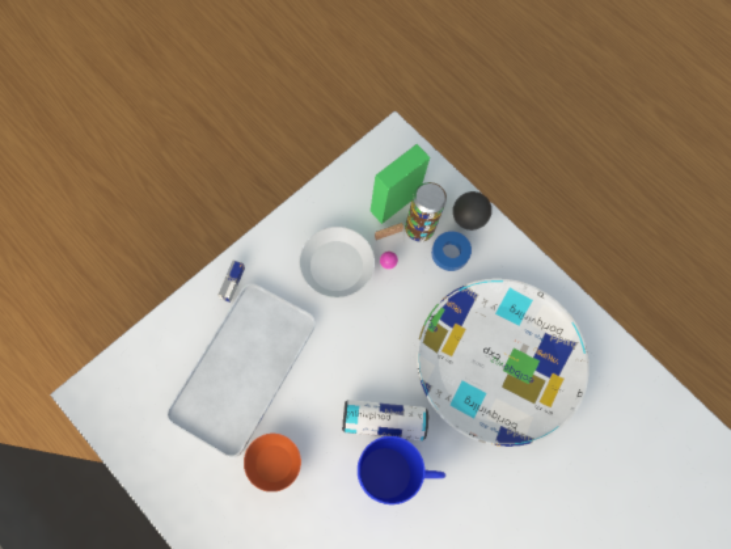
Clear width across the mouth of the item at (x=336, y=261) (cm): 13
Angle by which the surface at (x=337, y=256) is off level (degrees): 0
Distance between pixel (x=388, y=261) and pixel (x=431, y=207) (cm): 13
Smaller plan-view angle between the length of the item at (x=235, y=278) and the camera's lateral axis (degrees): 70
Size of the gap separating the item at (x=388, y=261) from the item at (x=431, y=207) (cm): 4
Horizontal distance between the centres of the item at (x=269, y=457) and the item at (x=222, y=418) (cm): 17
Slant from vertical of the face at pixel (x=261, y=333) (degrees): 90
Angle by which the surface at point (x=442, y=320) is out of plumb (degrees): 59
